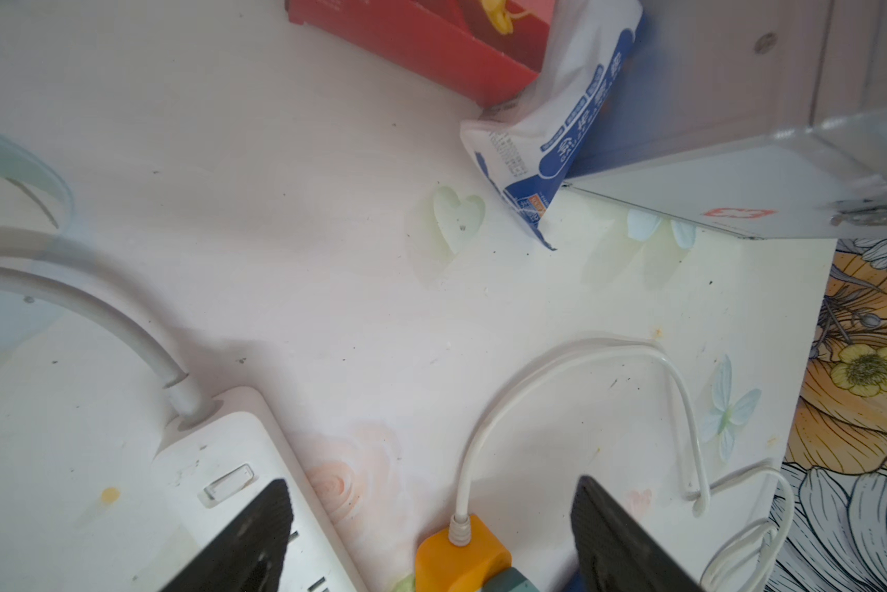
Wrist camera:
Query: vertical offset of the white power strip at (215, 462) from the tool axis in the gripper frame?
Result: Down: 28 millimetres
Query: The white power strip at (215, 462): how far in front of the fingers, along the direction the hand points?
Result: About 35 millimetres
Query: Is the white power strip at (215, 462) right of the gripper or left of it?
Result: Left
